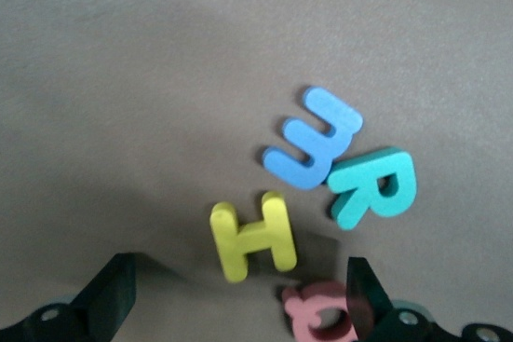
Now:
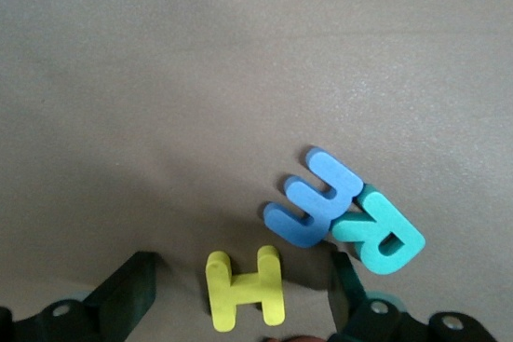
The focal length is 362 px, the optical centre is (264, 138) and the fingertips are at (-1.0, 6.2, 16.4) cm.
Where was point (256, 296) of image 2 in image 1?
[265, 242]
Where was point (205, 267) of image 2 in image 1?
[209, 220]
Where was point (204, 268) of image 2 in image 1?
[208, 221]
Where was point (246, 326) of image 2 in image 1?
[259, 276]
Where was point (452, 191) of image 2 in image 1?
[453, 114]
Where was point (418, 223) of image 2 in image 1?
[422, 152]
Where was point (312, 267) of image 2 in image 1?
[317, 208]
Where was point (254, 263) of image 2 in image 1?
[259, 209]
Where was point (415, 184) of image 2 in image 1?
[415, 111]
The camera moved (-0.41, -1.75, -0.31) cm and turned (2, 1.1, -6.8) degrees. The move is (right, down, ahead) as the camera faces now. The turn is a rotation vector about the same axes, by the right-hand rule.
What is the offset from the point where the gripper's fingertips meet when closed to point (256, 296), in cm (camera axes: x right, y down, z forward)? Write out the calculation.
In image 1: (265, 242)
Lens distortion: small
With the camera's turn undone = (265, 242) rotated by (-2, -1.1, 6.8) degrees = (245, 255)
Parallax in y = 255 − 296 = -41 px
Pixels from centre = 255 − 138 = 117 px
Depth = (focal length × move down − pixels from centre × move ahead) ÷ parallax = (362 × (-1.75) − 117 × (-0.31)) ÷ (-41) = (-633.5 − (-36.27)) ÷ (-41) = -597.23 ÷ (-41) = 14.6 cm
Right of the camera = (x − centre x) × depth ÷ focal length = (256 − 264) × 14.6 ÷ 362 = -0.3 cm
Down from the camera = (y − centre y) × depth ÷ focal length = (296 − 138) × 14.6 ÷ 362 = 6.4 cm
From the fingertips = (right, down, depth) − fingertips = (-0.3, 6.4, 14.6) − (-1.0, 6.2, 16.4) = (0.7, 0.2, -1.8) cm
Would the fingertips close on that exact spot? yes
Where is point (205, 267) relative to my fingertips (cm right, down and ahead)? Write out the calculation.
In image 1: (209, 220)
Lens distortion: small
With the camera's turn undone = (209, 220) rotated by (-2, -1.1, 6.8) degrees = (191, 226)
Parallax in y = 226 − 267 = -41 px
Pixels from centre = 226 − 138 = 88 px
Depth = (focal length × move down − pixels from centre × move ahead) ÷ parallax = (362 × (-1.75) − 88 × (-0.31)) ÷ (-41) = (-633.5 − (-27.28)) ÷ (-41) = -606.22 ÷ (-41) = 14.8 cm
Right of the camera = (x − centre x) × depth ÷ focal length = (205 − 264) × 14.8 ÷ 362 = -2.4 cm
Down from the camera = (y − centre y) × depth ÷ focal length = (267 − 138) × 14.8 ÷ 362 = 5.3 cm
From the fingertips = (right, down, depth) − fingertips = (-2.4, 5.3, 14.8) − (-1.0, 6.2, 16.4) = (-1.4, -0.9, -1.6) cm
Would the fingertips close on that exact spot? maybe
